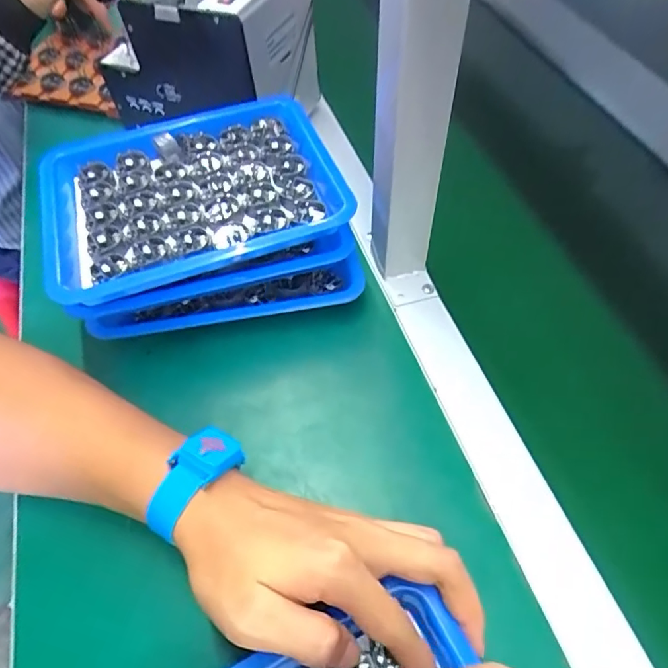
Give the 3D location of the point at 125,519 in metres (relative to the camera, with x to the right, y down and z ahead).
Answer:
(-0.133, 0.119, 0.330)

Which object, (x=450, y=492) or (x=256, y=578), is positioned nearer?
(x=256, y=578)

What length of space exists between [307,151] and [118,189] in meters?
0.15

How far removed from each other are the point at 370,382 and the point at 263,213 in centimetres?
14.8

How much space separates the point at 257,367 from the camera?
0.40 m

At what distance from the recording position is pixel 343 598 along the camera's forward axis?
0.24 meters

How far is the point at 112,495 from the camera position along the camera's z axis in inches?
11.99

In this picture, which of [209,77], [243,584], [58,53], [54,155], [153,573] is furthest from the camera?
[58,53]

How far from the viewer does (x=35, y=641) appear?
0.30 meters

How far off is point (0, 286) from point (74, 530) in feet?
2.52

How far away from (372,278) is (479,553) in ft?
0.75

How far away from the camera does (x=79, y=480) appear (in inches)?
12.11

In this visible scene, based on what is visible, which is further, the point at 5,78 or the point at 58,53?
the point at 58,53

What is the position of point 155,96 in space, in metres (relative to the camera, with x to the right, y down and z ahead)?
(-0.183, -0.242, 0.528)

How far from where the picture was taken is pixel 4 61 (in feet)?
1.60

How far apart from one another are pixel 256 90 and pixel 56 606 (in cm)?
43.7

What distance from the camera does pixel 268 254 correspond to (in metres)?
0.38

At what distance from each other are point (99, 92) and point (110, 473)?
0.51 m

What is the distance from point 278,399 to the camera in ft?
1.25

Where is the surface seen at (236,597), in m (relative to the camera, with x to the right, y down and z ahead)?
(-0.045, 0.121, 0.237)

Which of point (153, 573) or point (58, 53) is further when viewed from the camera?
point (58, 53)

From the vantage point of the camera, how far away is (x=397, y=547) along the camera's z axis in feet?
0.86

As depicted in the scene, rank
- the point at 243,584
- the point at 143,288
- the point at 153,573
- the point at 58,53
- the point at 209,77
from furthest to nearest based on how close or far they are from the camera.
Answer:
the point at 58,53
the point at 209,77
the point at 143,288
the point at 153,573
the point at 243,584
